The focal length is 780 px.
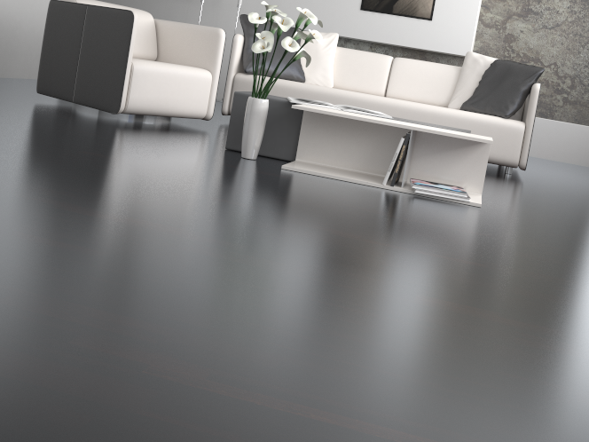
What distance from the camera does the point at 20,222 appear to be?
2.05 meters

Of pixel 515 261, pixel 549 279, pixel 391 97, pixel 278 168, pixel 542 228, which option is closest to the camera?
pixel 549 279

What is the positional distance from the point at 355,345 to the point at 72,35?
3843mm

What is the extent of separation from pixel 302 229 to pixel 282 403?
1288mm

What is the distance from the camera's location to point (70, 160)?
3082mm

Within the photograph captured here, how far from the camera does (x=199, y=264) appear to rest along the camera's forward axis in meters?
1.93

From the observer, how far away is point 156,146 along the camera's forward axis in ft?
12.6

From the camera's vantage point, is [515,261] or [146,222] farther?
[515,261]

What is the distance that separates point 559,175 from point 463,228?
333 cm

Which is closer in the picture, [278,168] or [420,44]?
[278,168]

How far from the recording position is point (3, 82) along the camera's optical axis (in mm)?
5967

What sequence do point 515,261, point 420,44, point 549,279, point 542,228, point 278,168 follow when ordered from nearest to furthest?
1. point 549,279
2. point 515,261
3. point 542,228
4. point 278,168
5. point 420,44

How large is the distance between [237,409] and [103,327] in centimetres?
35

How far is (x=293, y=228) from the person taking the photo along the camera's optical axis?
8.21ft

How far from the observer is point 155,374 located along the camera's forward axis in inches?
50.5

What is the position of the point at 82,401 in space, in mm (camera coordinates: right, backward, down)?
(-295, -1157, 248)

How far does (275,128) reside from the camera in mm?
4107

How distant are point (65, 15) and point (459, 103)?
2.86 meters

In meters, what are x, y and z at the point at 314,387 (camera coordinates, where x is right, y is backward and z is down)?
(0.03, -1.33, 0.27)

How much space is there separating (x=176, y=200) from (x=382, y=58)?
3.77m

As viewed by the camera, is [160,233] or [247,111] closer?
[160,233]

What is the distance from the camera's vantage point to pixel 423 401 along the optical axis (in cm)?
134

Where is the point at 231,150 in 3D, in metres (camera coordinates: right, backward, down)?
(-0.34, -4.19, -0.38)
